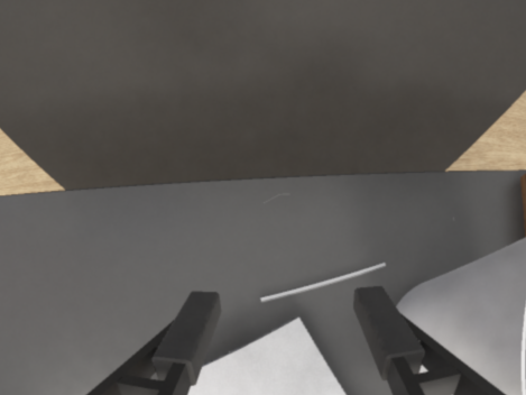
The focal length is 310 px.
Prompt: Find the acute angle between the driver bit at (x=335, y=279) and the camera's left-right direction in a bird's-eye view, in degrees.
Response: 14

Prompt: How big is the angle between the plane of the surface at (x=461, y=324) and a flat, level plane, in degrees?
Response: 88

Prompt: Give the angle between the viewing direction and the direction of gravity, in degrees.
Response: 23

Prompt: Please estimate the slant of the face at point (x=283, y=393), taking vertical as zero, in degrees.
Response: 90

